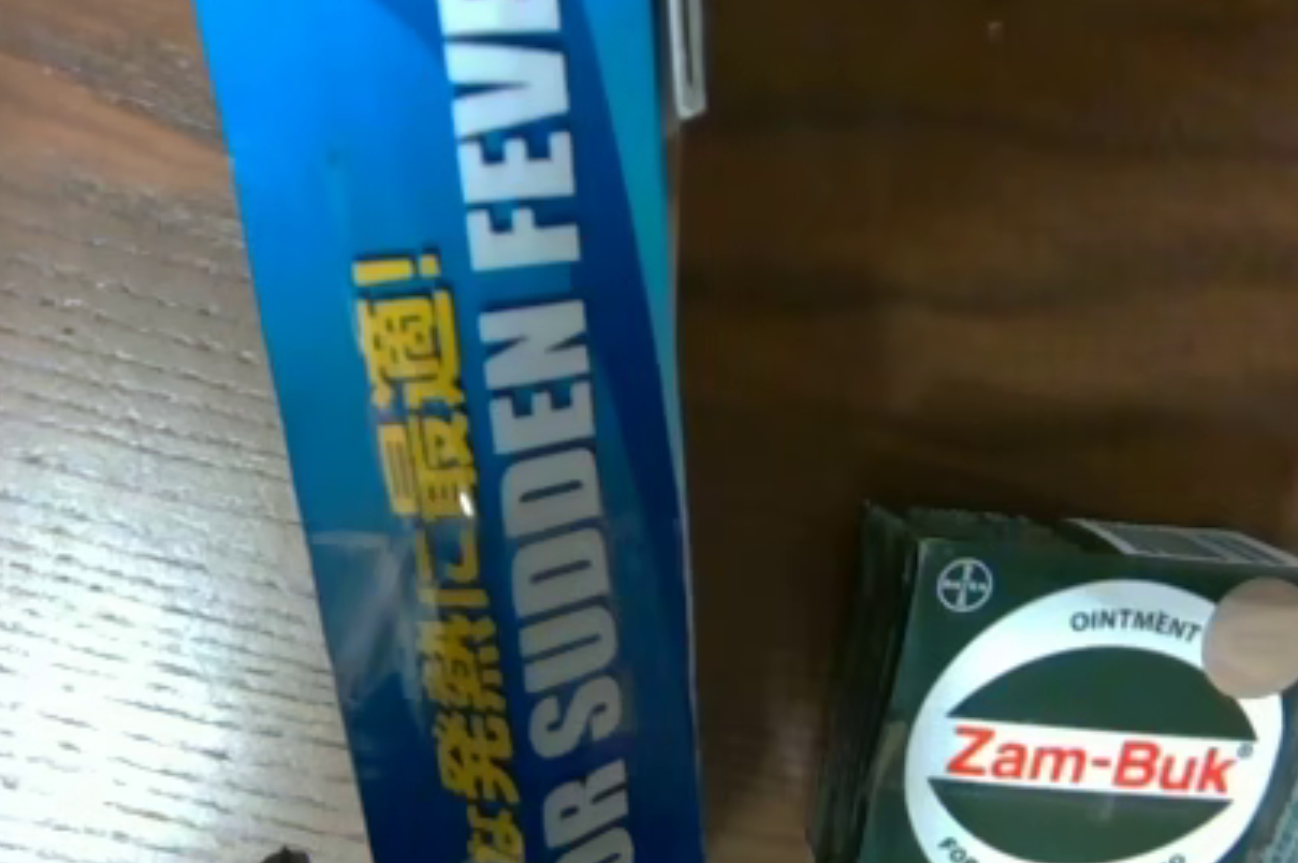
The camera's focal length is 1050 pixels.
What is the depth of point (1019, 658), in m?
0.147
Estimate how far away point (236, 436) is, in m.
0.161
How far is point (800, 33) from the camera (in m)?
0.146
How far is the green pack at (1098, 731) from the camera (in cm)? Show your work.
Physical size ≈ 6.7 cm
Edges: (840, 689), (1297, 765)
Apparent size = √((1297 − 840)² + (765 − 689)²) = 463 px
Distance from the camera = focal length × physical size ÷ apparent size = 1050 × 6.7 ÷ 463 = 15.2 cm
